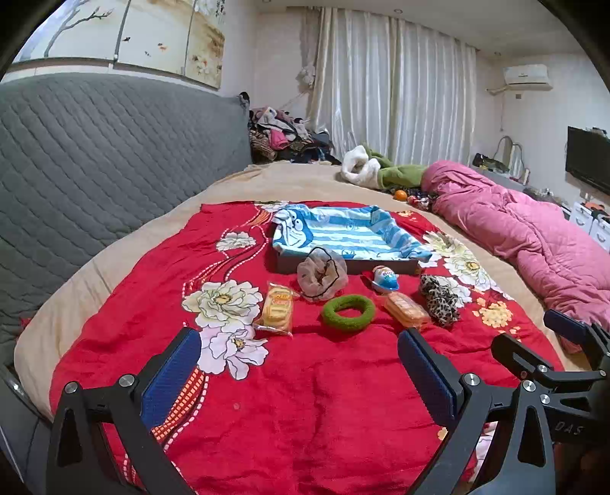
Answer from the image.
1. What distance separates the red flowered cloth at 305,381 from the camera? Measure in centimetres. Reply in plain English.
The red flowered cloth at 305,381 is at a depth of 24.6 cm.
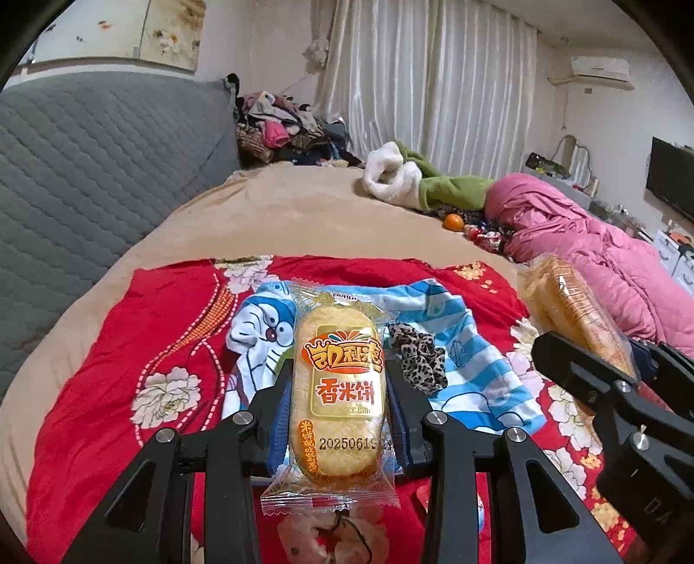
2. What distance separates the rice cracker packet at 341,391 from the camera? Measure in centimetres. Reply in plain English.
The rice cracker packet at 341,391 is at a depth of 9.7 cm.
